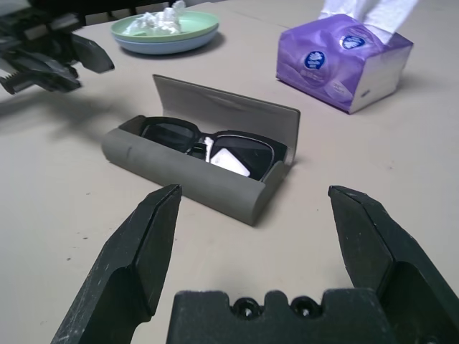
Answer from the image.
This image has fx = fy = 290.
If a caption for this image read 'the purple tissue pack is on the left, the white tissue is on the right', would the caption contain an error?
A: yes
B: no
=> A
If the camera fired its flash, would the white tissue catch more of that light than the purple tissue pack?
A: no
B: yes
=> A
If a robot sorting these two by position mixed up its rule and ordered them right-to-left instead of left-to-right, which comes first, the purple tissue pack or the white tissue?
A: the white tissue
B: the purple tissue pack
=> B
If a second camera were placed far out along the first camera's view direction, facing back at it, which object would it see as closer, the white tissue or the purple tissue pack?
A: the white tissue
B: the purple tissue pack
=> A
